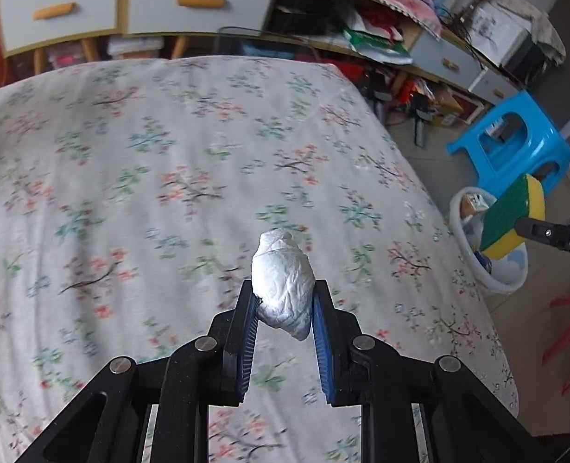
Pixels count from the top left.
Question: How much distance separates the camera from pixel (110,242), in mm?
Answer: 193 mm

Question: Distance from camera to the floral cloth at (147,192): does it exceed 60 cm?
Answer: no

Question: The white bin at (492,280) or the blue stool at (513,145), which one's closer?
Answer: the white bin

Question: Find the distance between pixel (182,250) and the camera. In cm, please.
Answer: 21.2 cm

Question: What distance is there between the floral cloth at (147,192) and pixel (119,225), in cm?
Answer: 4.0 cm

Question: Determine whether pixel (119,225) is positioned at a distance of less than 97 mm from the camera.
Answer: no

